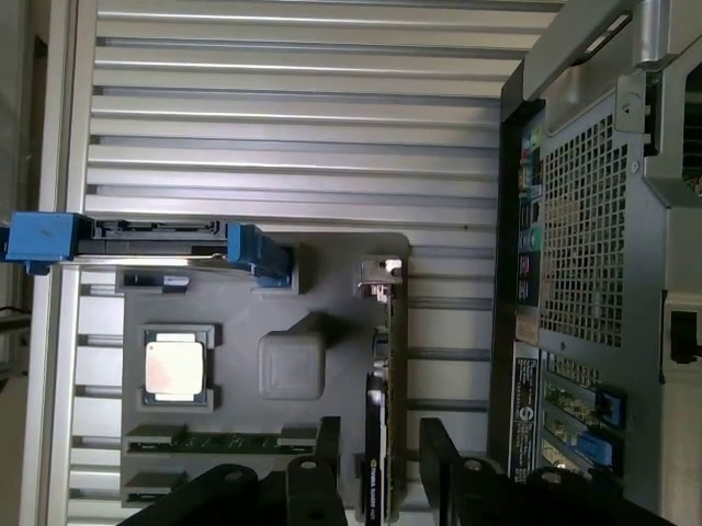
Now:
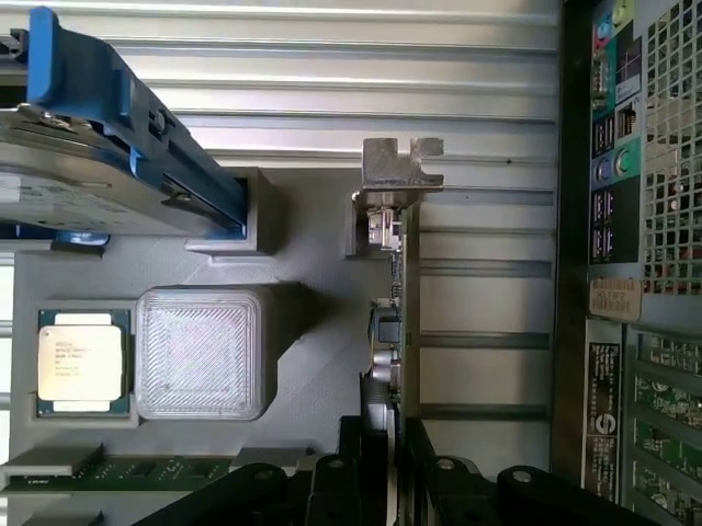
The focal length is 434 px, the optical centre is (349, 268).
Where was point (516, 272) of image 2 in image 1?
[468, 306]
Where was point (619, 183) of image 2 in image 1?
[532, 252]
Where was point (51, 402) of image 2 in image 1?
[153, 394]
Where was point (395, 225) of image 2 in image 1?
[384, 289]
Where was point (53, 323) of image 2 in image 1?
[155, 340]
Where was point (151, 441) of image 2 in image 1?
[220, 422]
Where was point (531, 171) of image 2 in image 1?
[480, 234]
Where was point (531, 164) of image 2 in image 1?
[480, 230]
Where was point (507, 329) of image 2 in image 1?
[462, 346]
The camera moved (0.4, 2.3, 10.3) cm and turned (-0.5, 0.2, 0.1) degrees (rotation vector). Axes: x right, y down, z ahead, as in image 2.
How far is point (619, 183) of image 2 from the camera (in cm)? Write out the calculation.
Match in image 1: (532, 252)
Lens distortion: small
Without the rotation = (532, 252) rotated by (0.5, -0.2, -0.1) degrees = (530, 248)
Parallax in x = 530 - 619 = -89 px
Pixels from centre = 530 - 349 = 181 px
Depth = (focal length * move right - pixels from centre * move ahead) / parallax = (434 * 0.4 - 181 * 10.3) / (-89) = (173.6 - 1864.3) / (-89) = -1690.7 / (-89) = 19.0 cm
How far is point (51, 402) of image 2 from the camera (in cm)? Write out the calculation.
Match in image 1: (153, 394)
Lens distortion: small
Without the rotation = (153, 394) rotated by (0.5, -0.2, -0.1) degrees = (152, 390)
Parallax in x = 152 - 51 = 101 px
Pixels from centre = 152 - 349 = -197 px
Depth = (focal length * move right - pixels from centre * move ahead) / parallax = (434 * 0.4 - (-197) * 10.3) / 101 = (173.6 - (-2029.1)) / 101 = 2202.7 / 101 = 21.8 cm
